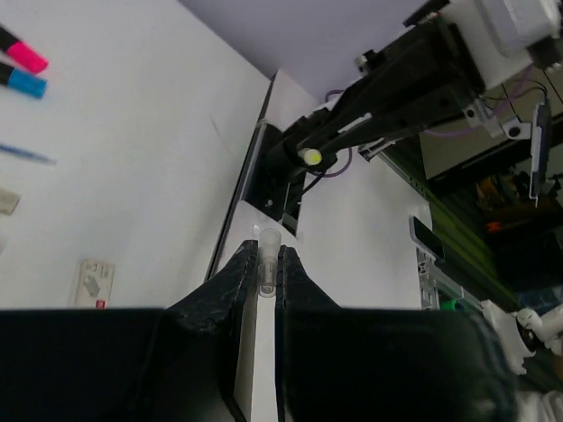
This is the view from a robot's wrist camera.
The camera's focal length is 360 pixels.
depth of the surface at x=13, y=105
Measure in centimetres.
39.5 centimetres.
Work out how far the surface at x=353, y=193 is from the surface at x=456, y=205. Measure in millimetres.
3533 millimetres.
